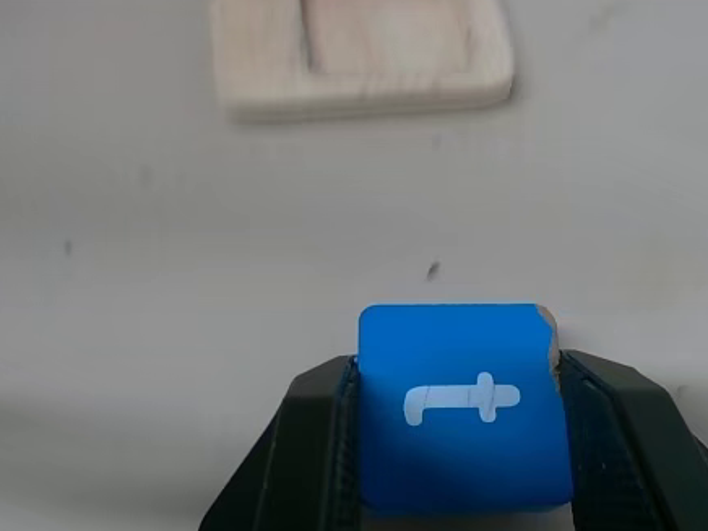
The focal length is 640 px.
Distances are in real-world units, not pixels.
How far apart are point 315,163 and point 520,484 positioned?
68mm

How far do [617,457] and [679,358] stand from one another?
0.04 metres

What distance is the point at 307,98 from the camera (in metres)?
0.13

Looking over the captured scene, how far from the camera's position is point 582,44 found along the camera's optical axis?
136 mm

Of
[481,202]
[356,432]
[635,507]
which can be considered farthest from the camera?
[481,202]

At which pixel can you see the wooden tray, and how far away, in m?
(375, 72), 0.130 m

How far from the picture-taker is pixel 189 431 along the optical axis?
3.87 inches

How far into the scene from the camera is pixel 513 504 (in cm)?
8.1

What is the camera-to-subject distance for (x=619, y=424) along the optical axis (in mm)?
71

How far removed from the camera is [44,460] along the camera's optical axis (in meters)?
0.10

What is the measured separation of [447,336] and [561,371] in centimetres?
1.7

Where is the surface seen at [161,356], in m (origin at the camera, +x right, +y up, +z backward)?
(-0.031, -0.015, -0.104)

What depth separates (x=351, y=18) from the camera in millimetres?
137

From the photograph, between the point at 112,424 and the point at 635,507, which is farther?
the point at 112,424

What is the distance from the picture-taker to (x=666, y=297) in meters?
0.11

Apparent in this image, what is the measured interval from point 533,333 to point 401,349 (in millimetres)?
20

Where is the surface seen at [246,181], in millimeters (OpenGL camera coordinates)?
(-19, 15, -119)

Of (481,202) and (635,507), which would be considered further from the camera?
(481,202)
